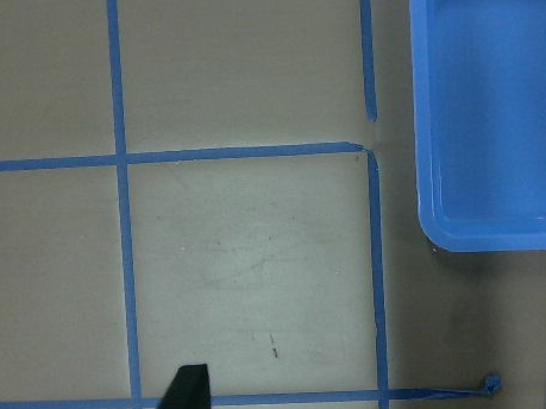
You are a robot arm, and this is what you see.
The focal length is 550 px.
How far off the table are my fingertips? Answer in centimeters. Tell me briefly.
The fingertips are 37 centimeters off the table.
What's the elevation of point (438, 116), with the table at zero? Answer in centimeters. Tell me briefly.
Relative to the table, the height of point (438, 116) is 0 centimeters.
